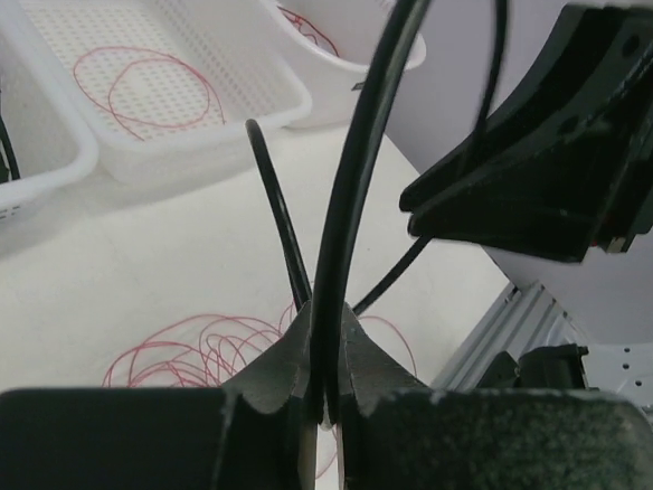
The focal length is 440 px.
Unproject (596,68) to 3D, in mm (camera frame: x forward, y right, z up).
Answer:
(186, 113, 74)

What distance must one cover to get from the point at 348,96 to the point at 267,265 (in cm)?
29.1

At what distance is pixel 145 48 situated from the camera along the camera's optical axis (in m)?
0.600

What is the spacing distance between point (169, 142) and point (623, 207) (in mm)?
354

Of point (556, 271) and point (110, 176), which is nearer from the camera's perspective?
point (110, 176)

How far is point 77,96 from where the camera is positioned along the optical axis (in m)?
0.379

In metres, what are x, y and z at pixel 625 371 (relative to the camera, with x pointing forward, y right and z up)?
(0.418, 0.290, -0.123)

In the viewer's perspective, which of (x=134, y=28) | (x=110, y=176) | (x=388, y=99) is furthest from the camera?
(x=134, y=28)

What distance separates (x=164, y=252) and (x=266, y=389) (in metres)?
0.418

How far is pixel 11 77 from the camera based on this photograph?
1.285 ft

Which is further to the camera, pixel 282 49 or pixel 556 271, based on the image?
pixel 556 271

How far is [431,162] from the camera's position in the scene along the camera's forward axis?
82.1 cm

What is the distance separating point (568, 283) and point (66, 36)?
2.718 feet

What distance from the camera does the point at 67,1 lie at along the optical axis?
0.570 meters

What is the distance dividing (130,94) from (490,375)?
0.591 meters

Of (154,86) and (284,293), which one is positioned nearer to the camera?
(284,293)

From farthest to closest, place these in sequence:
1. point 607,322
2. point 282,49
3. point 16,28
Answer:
point 607,322 → point 282,49 → point 16,28

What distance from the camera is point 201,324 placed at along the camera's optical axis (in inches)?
17.23

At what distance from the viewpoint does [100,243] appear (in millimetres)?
432

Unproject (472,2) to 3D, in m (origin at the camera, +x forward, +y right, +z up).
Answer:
(0.679, 0.222, 0.370)

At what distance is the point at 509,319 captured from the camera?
2.253 feet

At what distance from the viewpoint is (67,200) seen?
0.439 m

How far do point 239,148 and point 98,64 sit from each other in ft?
0.688
